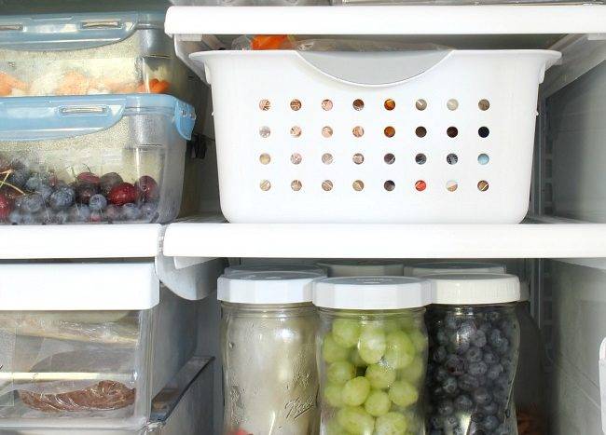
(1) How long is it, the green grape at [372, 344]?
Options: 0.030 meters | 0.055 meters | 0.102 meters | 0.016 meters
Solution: 0.030 meters
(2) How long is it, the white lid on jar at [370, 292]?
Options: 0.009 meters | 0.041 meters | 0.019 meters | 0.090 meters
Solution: 0.090 meters
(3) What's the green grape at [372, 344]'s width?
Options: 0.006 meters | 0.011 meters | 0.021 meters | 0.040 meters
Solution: 0.021 meters
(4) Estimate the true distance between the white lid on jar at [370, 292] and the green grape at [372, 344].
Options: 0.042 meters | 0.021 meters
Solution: 0.042 meters
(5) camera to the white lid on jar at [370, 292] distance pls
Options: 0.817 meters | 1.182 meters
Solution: 0.817 meters
